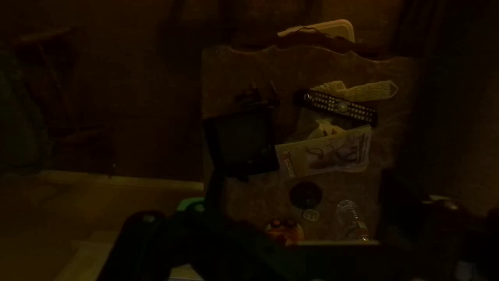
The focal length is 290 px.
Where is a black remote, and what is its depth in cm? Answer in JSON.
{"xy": [319, 102], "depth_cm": 67.4}
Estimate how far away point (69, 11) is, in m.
1.203
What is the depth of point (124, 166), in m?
1.483
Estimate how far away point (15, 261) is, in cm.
115.1
